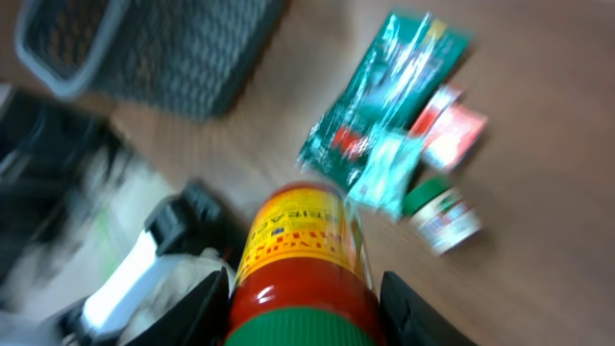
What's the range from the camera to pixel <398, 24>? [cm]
About 48.9 cm.
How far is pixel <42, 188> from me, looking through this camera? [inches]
About 80.5 in.
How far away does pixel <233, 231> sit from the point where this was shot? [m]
About 0.564 m.
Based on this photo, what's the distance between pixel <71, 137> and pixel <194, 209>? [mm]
About 1730 mm.
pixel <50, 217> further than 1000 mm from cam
Yes.
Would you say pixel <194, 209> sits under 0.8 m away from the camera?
Yes.
